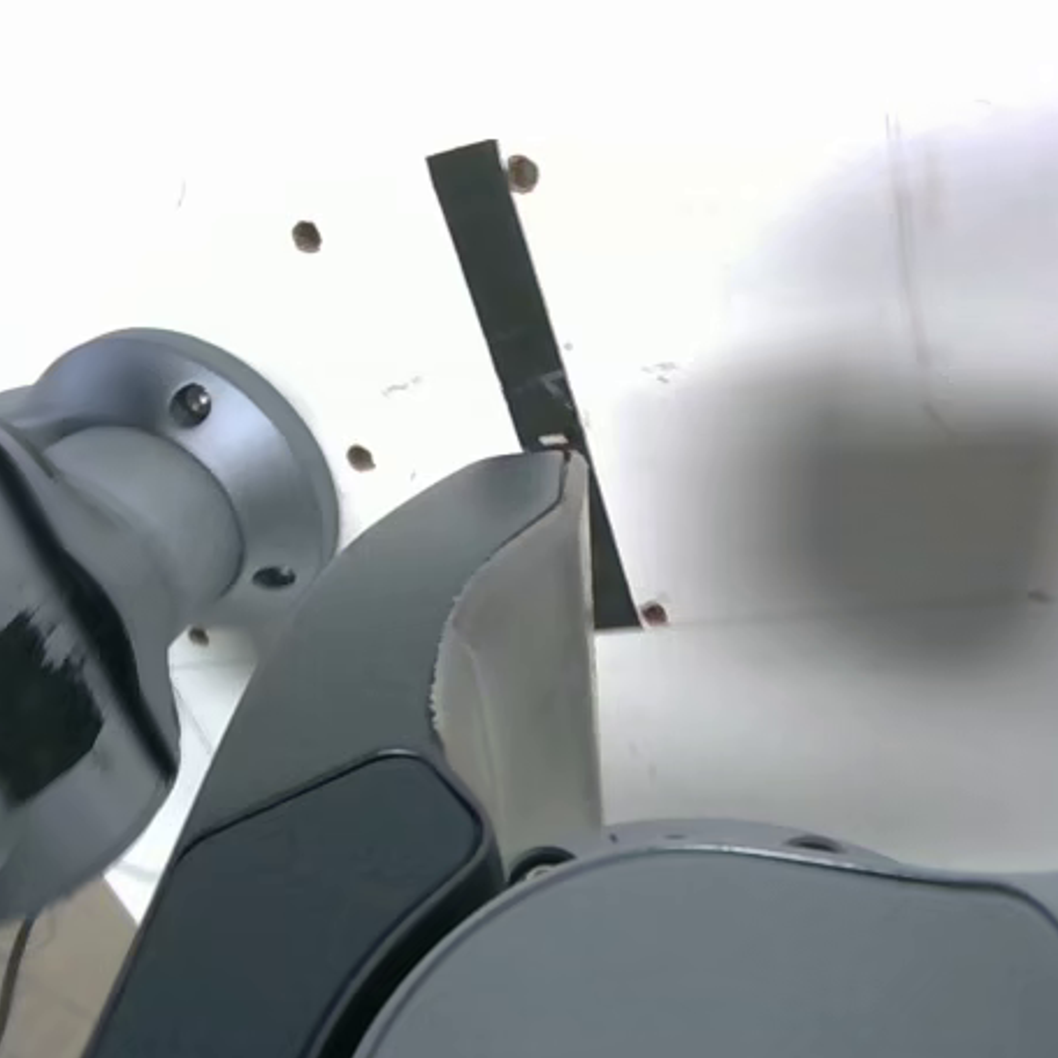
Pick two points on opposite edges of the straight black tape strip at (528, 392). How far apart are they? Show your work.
Physical span ≈ 1.9 cm
Edge pixels: (507, 399), (567, 380)
Span in the image = √((567 - 507)² + (399 - 380)²) = 63 px
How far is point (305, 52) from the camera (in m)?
0.224
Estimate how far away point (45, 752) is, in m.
0.209
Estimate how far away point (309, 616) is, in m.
0.092
